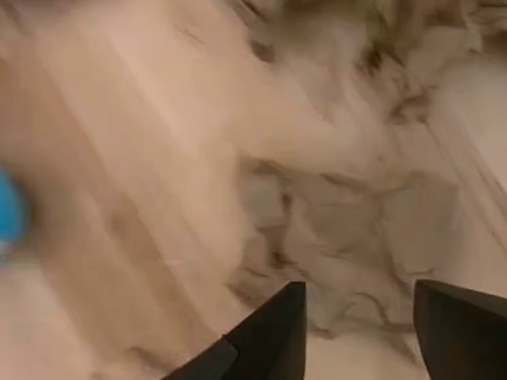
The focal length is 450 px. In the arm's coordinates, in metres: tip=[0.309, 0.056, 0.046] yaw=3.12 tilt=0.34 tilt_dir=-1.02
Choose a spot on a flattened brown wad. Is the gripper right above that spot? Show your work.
Flattened brown wad: pixel (350, 239)
Where the gripper would land: (374, 261)
Error right in the image ~ -0.009 m
Error up in the image ~ 0.009 m
Image right, in the arm's axes = (cos(yaw), sin(yaw)) = (cos(3.12), sin(3.12)) = (-1.000, 0.022)
Image up, in the arm's axes = (-sin(yaw), cos(yaw)) = (-0.022, -1.000)
Move = error right * image right + error up * image up = -0.009 * (-1.000, 0.022) + 0.009 * (-0.022, -1.000) = (0.009, -0.009) m
Goal = tip + move = (0.309, 0.056) + (0.009, -0.009) = (0.318, 0.047) m
Distance to move = sqrt(0.009**2 + (-0.009)**2) = 0.013 m
Lined up (within 0.02 m)? 0.013 < 0.02, so yes
